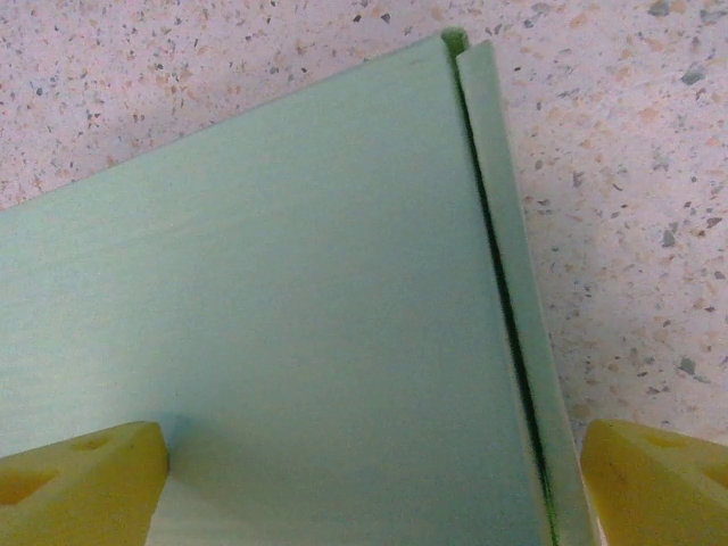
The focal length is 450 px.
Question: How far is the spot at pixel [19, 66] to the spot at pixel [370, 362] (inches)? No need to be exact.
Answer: I'd say 7 inches.

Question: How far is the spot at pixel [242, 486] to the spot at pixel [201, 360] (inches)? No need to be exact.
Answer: I'd say 1 inch.

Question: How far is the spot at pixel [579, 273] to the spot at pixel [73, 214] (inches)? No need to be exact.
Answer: I'd say 5 inches.

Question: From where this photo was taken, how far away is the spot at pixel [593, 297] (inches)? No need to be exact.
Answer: It's about 4 inches away.

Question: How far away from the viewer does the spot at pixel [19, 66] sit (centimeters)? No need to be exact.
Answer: It's about 17 centimeters away.

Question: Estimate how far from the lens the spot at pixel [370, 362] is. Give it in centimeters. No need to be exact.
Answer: Roughly 9 centimeters.

